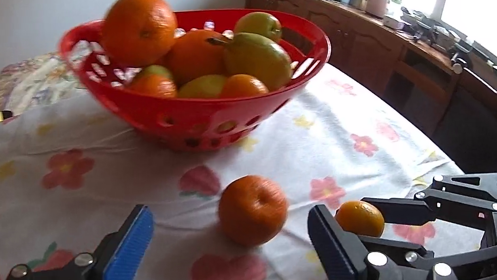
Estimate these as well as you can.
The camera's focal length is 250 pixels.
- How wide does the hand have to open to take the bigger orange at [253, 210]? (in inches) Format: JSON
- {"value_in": 1.7}
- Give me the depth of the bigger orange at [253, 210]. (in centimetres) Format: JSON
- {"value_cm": 14.1}
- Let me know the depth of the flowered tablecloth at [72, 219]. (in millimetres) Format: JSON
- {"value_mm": 157}
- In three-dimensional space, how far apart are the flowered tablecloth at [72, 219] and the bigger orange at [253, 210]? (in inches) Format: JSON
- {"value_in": 5.4}
